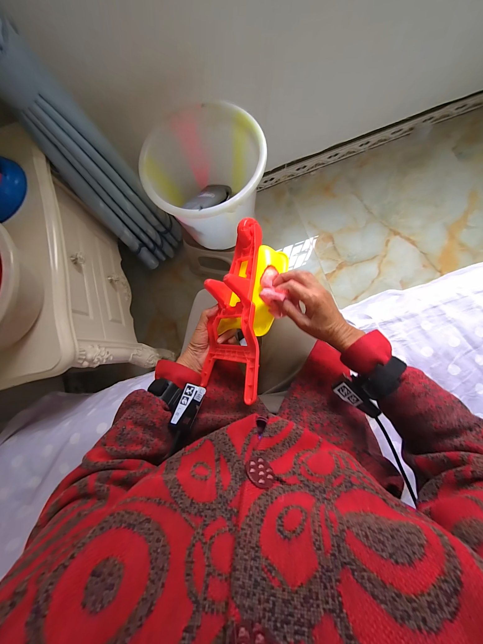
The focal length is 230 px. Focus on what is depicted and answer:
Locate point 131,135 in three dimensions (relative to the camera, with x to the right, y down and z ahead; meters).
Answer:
(-0.329, -0.560, 0.688)

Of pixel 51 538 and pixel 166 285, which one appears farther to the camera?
pixel 166 285

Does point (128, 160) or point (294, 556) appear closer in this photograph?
point (294, 556)

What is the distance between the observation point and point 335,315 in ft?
1.067

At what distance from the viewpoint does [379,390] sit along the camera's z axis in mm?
295

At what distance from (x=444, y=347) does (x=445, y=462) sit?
30.0cm

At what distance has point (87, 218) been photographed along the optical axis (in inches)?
27.45

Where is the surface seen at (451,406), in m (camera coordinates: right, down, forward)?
(0.243, 0.098, 0.265)

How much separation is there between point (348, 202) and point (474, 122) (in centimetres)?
69.6

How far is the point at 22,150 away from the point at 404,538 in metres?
0.823

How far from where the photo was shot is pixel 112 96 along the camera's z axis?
610 millimetres

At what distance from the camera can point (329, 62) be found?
2.610ft

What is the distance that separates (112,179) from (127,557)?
779 millimetres

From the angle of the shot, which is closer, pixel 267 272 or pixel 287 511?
pixel 287 511

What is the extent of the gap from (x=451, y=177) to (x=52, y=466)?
1.721 m

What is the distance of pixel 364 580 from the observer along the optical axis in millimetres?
134

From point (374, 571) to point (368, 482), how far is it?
8.6cm

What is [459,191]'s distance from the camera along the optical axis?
1028 millimetres

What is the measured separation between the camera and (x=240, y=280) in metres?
0.355

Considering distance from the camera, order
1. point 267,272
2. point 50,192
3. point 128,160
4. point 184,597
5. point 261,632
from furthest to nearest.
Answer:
point 128,160 > point 50,192 > point 267,272 > point 184,597 > point 261,632

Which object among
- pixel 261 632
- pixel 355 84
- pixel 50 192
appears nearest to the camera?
pixel 261 632

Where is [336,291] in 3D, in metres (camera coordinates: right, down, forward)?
(0.434, -0.141, 1.043)

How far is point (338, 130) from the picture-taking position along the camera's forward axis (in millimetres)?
978
